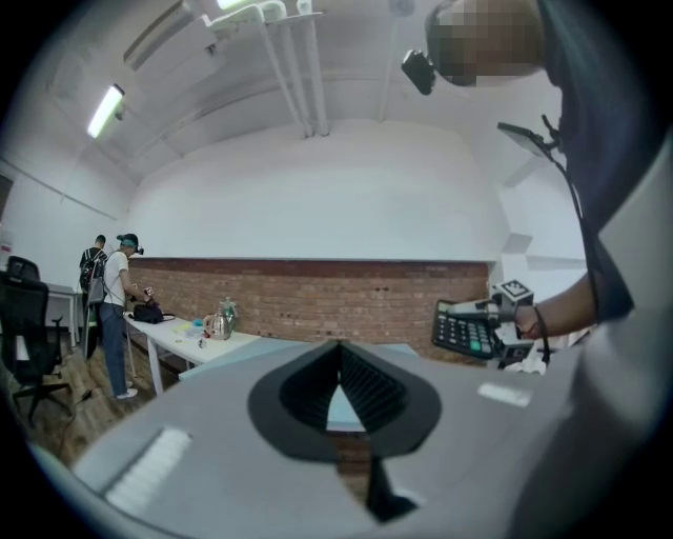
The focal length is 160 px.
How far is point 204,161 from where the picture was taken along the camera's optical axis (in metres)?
1.495

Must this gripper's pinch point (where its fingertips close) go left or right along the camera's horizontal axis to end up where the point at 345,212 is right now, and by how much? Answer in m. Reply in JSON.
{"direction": "right", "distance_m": 0.063}

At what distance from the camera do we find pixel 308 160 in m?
1.355

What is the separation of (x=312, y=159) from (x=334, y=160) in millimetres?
213

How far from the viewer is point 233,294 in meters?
1.309

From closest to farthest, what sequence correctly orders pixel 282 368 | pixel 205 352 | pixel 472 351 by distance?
pixel 282 368 < pixel 472 351 < pixel 205 352

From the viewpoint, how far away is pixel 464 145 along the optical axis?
1.330 meters

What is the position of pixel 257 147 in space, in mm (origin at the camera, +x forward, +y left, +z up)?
(1447, 890, 1313)

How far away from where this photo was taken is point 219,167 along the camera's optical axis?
4.718 ft

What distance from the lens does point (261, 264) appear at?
1.340m

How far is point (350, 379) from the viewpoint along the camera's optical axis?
0.093 meters

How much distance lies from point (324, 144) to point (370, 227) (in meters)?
1.022

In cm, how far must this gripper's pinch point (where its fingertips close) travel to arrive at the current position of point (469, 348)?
31.0

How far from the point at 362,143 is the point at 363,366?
1825mm

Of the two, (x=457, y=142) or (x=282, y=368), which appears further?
(x=457, y=142)

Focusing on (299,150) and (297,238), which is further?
(299,150)

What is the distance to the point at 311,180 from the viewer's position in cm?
130.6

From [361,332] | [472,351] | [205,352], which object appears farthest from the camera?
[361,332]

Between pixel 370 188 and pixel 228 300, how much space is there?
1.544 meters

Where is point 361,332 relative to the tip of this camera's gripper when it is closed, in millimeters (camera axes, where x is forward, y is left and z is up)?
(1077, -185, -473)

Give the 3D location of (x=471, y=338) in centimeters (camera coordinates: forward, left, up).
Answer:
(25.6, -28.0, -15.3)

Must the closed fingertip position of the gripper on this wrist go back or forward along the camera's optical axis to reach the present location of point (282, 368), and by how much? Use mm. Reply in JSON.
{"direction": "back", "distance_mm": 41}

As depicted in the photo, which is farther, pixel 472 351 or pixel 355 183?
pixel 355 183

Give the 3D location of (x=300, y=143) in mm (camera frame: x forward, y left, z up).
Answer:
(1411, 378, 1263)

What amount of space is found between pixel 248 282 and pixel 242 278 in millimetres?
81

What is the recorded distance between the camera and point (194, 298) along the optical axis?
1327mm

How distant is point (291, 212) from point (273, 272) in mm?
530
